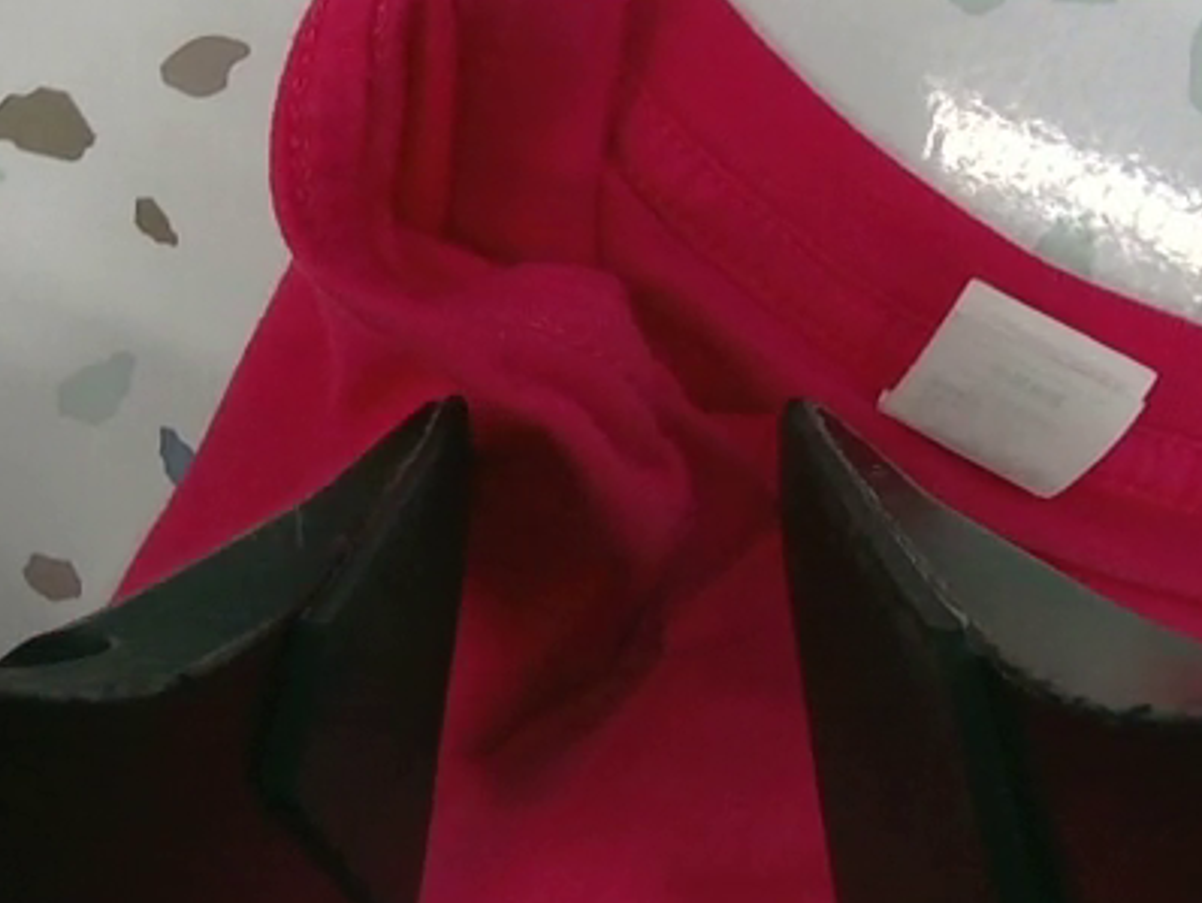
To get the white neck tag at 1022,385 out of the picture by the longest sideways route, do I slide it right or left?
Left
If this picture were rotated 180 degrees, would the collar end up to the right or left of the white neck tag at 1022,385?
Right
